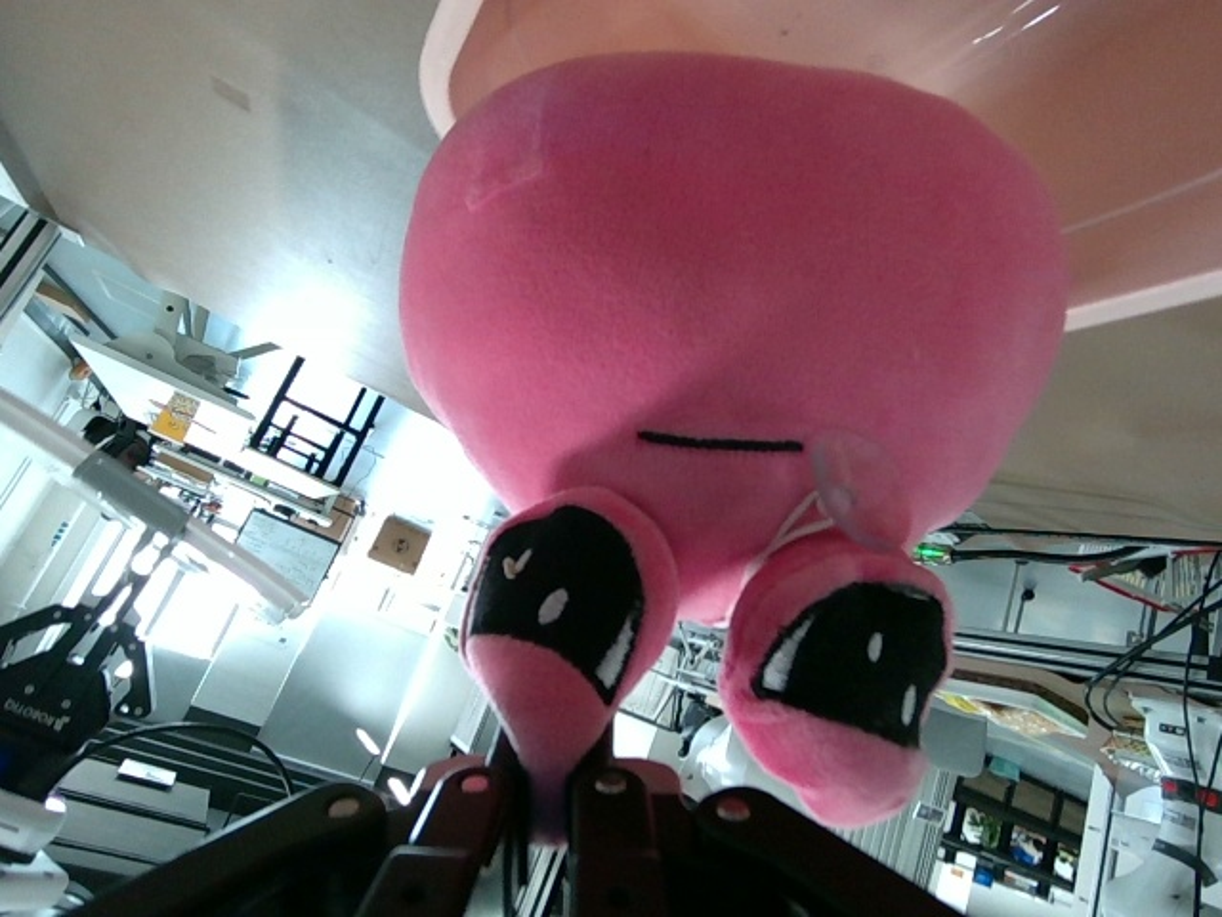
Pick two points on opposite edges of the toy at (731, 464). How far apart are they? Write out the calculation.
True span ≈ 13.1 cm
Endpoints: (730, 716), (734, 57)
Span in pixels = √((734 − 730)² + (716 − 57)²) = 659 px
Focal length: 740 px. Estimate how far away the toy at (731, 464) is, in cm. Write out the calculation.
Distance = focal length × true span / span in pixels = 740 × 13.1 / 659 = 14.7 cm
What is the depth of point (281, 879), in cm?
9.7
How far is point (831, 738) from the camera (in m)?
0.127
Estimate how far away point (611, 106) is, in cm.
14.6
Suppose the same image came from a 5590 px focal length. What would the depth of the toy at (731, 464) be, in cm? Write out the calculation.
Distance = focal length × true span / span in pixels = 5590 × 13.1 / 659 = 111.1 cm
